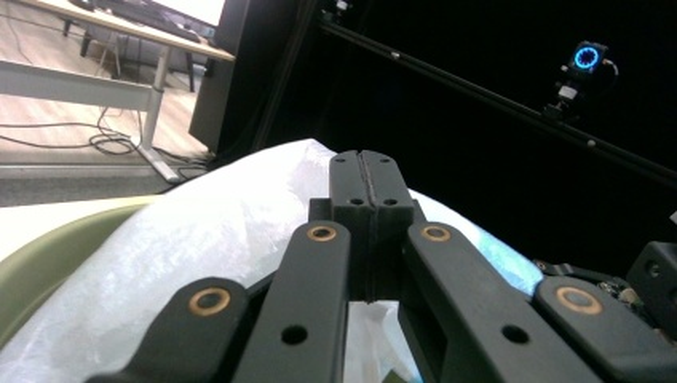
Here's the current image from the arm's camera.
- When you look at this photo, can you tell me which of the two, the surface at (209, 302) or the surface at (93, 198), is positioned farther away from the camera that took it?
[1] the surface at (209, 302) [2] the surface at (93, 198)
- 2
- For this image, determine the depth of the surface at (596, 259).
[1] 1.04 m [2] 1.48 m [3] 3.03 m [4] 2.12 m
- 1
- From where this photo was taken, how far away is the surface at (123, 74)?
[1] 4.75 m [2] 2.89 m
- 2
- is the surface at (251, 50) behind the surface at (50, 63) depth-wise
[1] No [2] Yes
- 1
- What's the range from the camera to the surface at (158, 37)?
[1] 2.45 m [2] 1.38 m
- 2
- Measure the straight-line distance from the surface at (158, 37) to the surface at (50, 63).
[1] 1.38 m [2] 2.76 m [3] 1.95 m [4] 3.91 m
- 3
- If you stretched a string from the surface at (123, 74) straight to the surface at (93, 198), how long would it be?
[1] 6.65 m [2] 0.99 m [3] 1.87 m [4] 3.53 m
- 3
